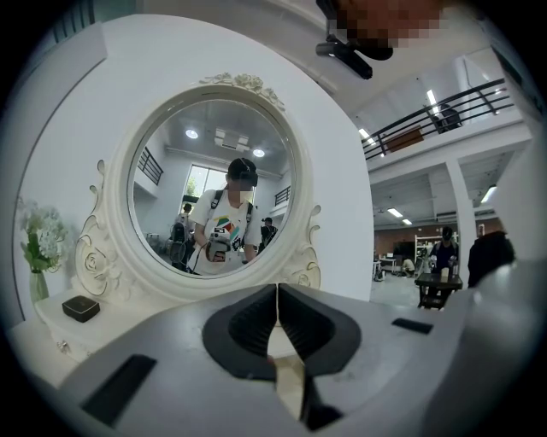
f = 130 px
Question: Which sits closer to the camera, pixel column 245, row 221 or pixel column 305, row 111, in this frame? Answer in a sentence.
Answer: Comparing how far pixel column 245, row 221 and pixel column 305, row 111 are from the camera, the nearer is pixel column 245, row 221.

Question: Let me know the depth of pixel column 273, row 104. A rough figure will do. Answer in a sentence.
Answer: Pixel column 273, row 104 has a depth from the camera of 14 in.

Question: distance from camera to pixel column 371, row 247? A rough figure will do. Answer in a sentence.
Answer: The distance from the camera to pixel column 371, row 247 comes out to 26 in.

